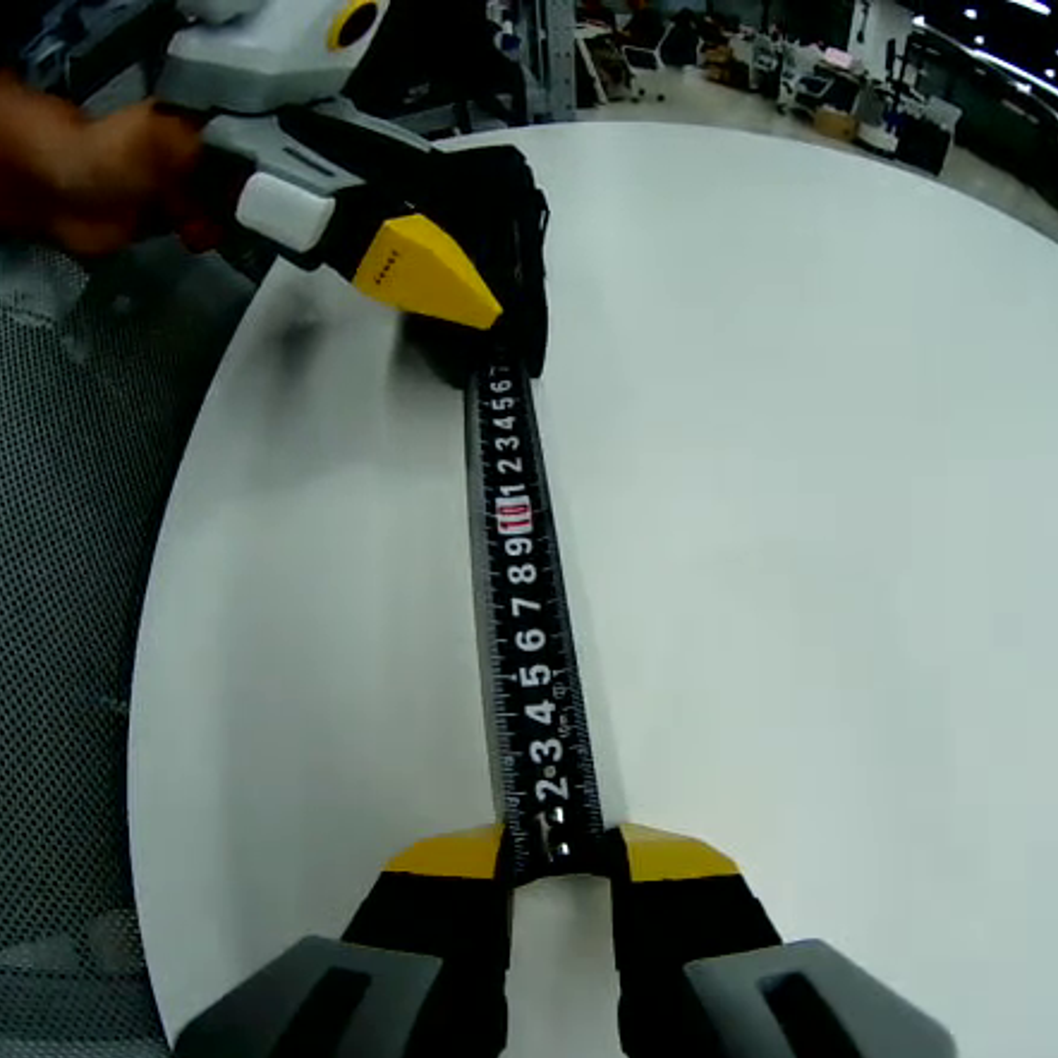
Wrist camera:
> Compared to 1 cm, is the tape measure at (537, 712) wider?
Yes
